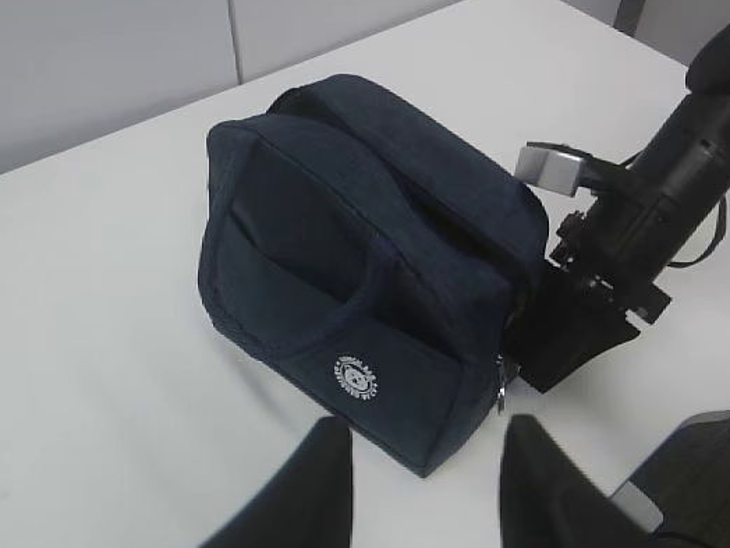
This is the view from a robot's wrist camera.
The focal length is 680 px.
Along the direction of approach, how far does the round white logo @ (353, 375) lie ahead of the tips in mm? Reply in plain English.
279 millimeters along the approach axis.
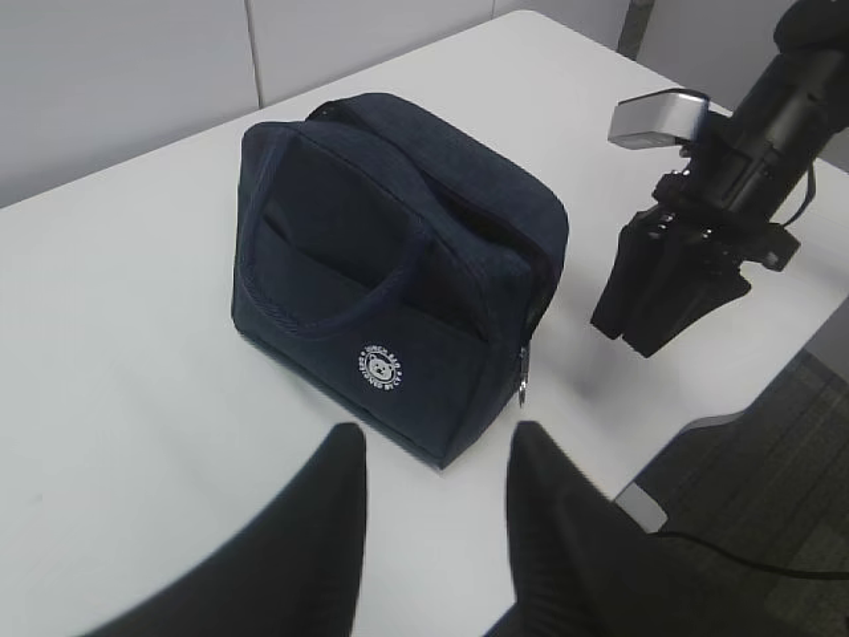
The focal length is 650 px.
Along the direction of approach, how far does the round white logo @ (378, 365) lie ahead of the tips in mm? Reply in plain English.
304 millimeters along the approach axis.
